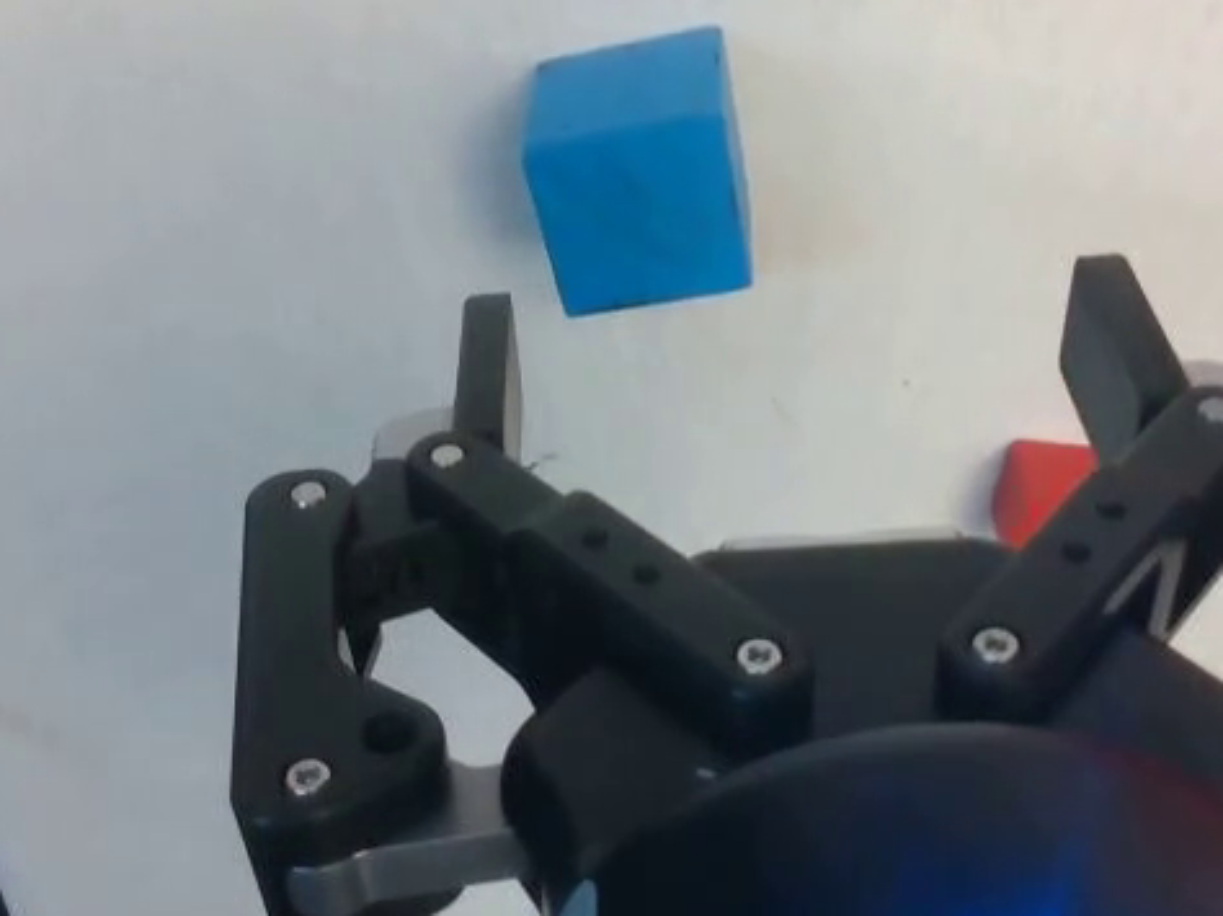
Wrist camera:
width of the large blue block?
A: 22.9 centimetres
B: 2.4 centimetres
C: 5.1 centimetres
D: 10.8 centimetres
C
